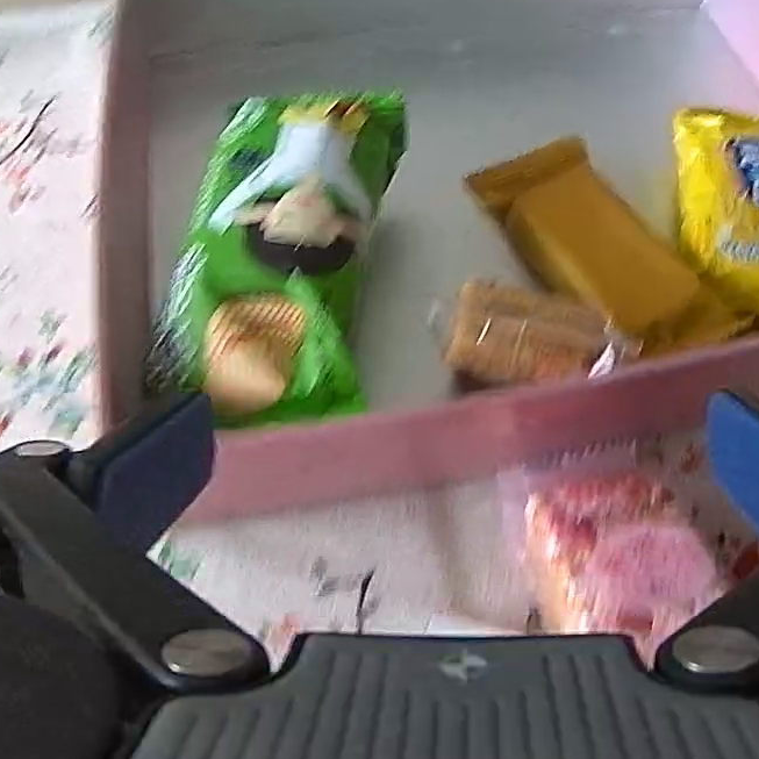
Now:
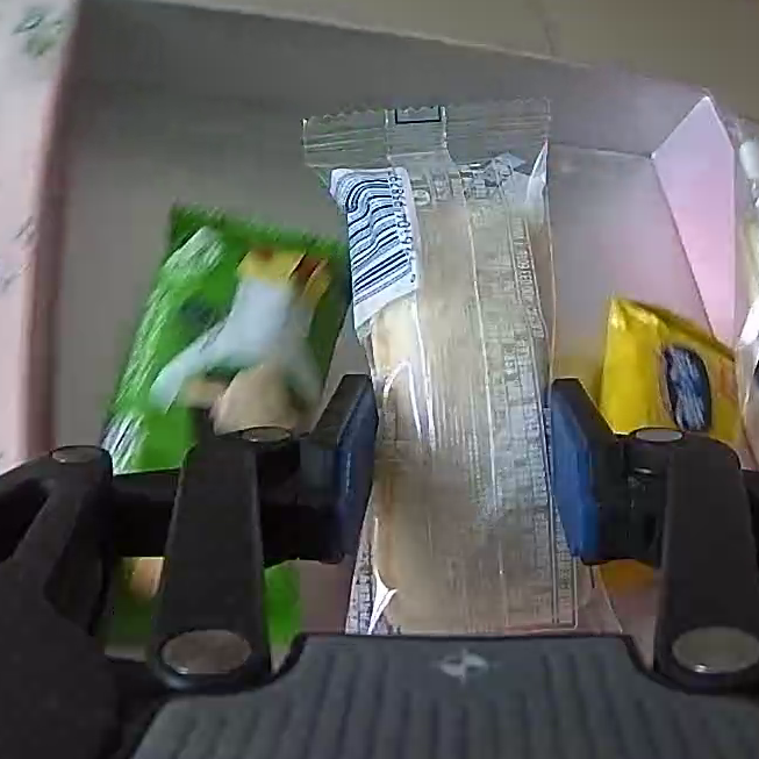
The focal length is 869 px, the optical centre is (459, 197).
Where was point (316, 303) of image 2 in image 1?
[356, 134]
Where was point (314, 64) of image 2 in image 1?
out of view
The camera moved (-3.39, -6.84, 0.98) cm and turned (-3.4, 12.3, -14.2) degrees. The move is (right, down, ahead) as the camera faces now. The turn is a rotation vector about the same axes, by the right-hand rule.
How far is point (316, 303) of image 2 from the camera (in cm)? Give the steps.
Same point in image 1: (356, 134)
Lens distortion: small
Corrected for the turn = (356, 134) rotated by (3.4, -12.3, 14.2) degrees = (186, 29)
Parallax in y = 29 − 303 = -274 px
Pixels from centre = 29 − 197 = -168 px
Depth = (focal length × move down − pixels from centre × move ahead) / parallax = (869 × (-6.84) − (-168) × 0.98) / (-274) = (-5943.96 − (-164.64)) / (-274) = -5779.32 / (-274) = 21.1 cm
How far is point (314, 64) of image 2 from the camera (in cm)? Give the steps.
Same point in image 1: out of view, so can't triangulate
Depth by eye ≈ 28.5 cm
